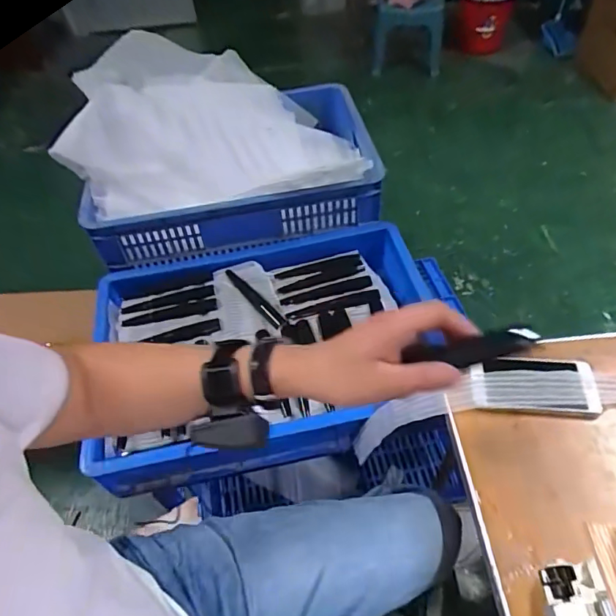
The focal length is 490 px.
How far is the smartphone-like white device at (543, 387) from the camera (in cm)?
62.7
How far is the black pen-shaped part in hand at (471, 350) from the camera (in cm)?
39.1
